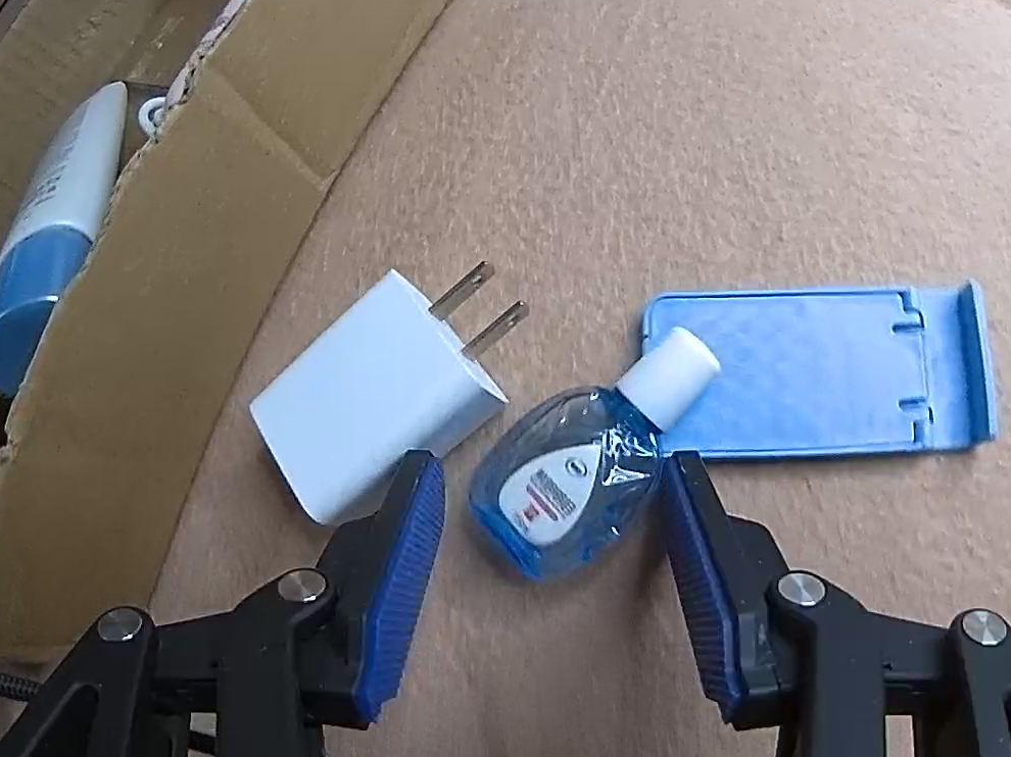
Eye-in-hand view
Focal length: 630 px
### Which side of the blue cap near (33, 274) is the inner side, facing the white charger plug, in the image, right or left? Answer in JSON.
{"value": "right"}

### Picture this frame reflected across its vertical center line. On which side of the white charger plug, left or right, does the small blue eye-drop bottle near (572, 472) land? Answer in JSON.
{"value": "left"}

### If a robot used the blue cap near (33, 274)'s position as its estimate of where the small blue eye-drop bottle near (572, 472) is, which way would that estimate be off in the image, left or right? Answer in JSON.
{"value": "left"}

